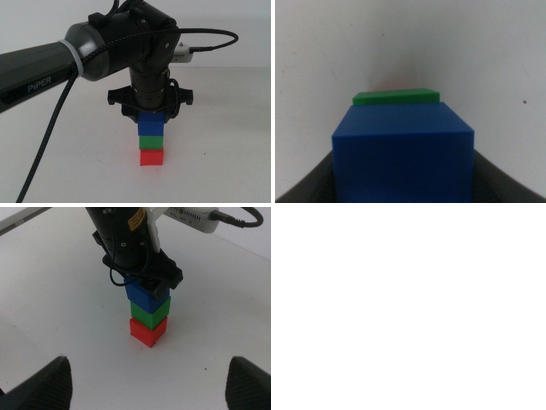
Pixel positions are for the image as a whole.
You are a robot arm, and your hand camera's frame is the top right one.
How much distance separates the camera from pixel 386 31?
23.2 centimetres

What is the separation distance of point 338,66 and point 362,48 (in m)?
0.028

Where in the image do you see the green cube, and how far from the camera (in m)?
(396, 97), 0.203 m

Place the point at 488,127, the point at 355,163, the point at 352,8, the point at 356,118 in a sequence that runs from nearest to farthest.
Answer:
the point at 355,163 < the point at 356,118 < the point at 352,8 < the point at 488,127

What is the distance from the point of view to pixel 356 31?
9.05 inches

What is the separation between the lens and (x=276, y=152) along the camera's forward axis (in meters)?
0.238

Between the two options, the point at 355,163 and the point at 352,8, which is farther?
the point at 352,8

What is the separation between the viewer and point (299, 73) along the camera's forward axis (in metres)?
0.230

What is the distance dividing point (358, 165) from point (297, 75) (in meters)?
0.166

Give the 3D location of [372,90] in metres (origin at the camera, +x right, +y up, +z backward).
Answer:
(-0.036, 0.011, -0.237)

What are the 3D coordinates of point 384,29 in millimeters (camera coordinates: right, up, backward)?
(-23, 66, -232)

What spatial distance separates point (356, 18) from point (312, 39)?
0.044 metres

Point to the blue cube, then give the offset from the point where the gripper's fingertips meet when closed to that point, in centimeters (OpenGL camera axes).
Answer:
(403, 152), offset (0.0, 1.0, 2.1)

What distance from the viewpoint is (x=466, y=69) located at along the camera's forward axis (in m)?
0.243

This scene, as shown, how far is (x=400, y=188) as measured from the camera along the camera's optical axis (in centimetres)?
9.9

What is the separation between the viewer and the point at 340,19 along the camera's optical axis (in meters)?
0.227

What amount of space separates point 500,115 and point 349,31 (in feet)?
0.532

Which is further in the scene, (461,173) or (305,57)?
(305,57)

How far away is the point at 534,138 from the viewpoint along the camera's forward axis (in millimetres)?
255
